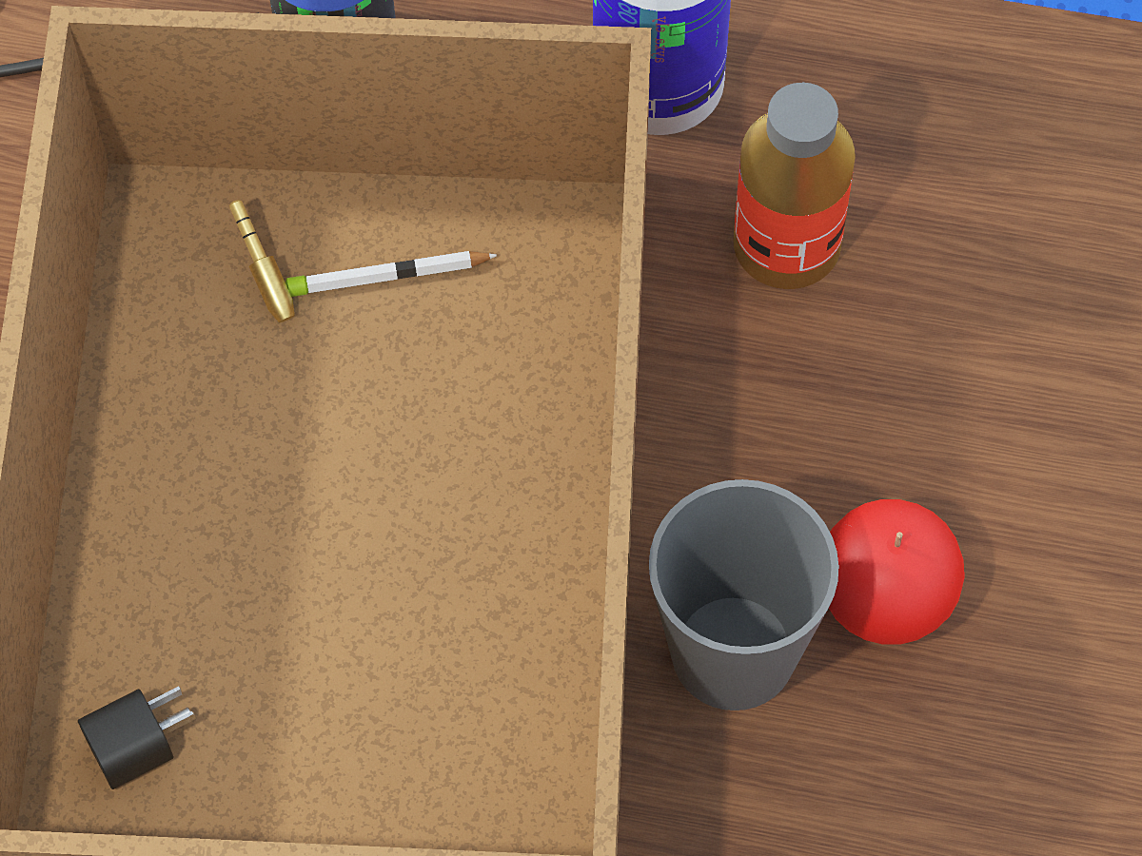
The spot at 324,605 is at a depth of 1.26 m.
The estimated depth of the charger seen at 131,735 from the camera is 1.20 m.
The estimated depth of the cup seen at 740,589 from the camera is 1.25 m.
